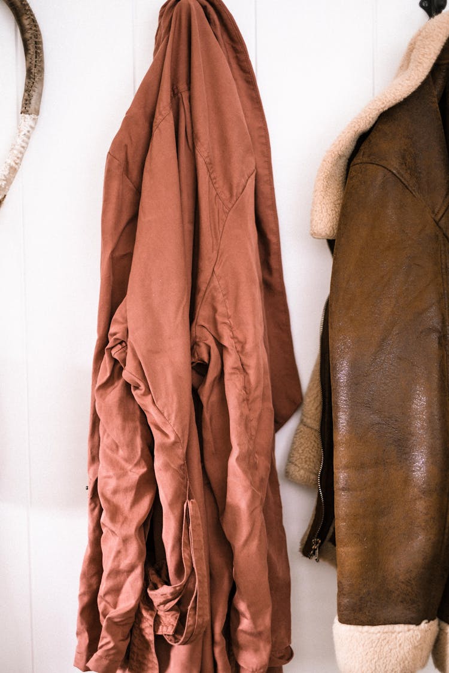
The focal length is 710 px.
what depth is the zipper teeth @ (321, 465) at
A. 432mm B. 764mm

B

